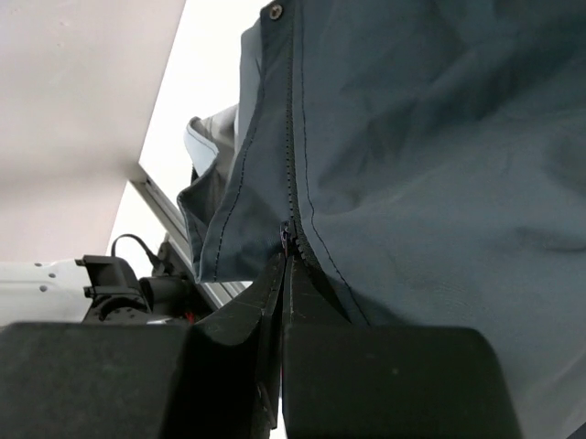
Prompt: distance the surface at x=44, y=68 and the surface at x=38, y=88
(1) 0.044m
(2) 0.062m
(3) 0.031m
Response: 3

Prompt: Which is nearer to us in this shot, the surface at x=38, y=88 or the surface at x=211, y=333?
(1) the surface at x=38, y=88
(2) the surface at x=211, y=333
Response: 2

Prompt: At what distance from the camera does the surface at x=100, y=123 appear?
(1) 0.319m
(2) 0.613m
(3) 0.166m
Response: 2

